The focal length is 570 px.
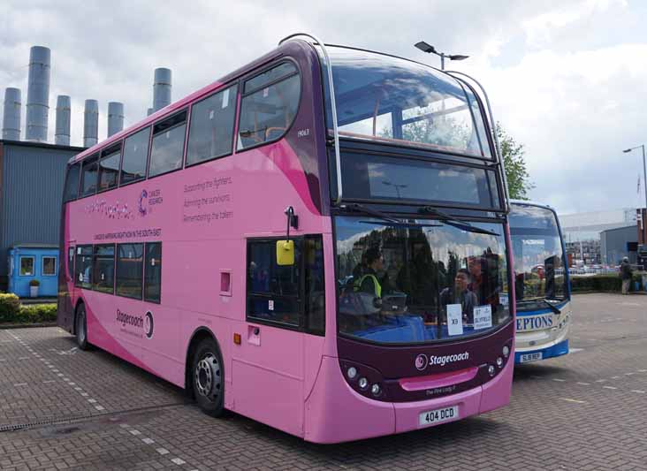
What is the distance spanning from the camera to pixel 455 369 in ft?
19.4

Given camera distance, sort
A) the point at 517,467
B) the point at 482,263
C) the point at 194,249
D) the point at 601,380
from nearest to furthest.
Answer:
the point at 517,467 → the point at 482,263 → the point at 194,249 → the point at 601,380

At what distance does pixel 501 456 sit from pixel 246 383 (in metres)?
2.80

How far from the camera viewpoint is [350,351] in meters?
5.23

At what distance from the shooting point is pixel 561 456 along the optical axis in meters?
5.64

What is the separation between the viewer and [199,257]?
7570 millimetres

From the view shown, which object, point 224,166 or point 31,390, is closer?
point 224,166

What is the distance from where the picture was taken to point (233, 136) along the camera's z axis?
22.7 feet

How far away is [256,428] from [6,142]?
28760 mm

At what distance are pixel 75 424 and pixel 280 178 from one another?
3978 millimetres

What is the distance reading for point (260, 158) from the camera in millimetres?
6324

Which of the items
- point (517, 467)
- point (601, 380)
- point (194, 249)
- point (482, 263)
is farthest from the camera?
point (601, 380)

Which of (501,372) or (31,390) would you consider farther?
(31,390)

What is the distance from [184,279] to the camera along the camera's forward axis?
313 inches

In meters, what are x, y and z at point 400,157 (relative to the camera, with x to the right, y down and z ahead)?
(0.80, -0.81, 5.89)

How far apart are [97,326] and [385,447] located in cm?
760

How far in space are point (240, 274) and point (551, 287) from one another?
611 cm

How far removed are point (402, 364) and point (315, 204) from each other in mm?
1762

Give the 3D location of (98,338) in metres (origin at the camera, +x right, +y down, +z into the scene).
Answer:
(-4.54, 2.09, 11.42)

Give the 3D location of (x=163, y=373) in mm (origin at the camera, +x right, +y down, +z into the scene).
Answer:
(-2396, 2060, 8461)

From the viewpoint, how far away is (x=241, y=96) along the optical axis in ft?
22.6

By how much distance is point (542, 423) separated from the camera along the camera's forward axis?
22.6ft
